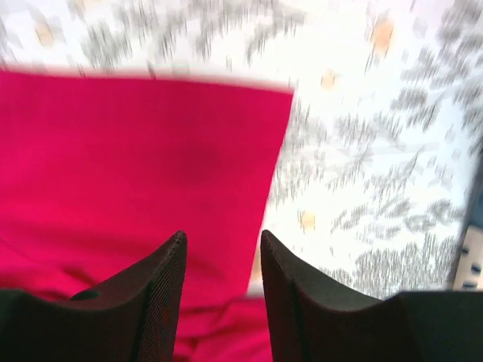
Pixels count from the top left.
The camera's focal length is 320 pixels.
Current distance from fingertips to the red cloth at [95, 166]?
11.4 cm
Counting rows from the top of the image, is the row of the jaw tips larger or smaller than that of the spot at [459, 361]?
smaller
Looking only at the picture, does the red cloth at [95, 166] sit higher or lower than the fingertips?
higher
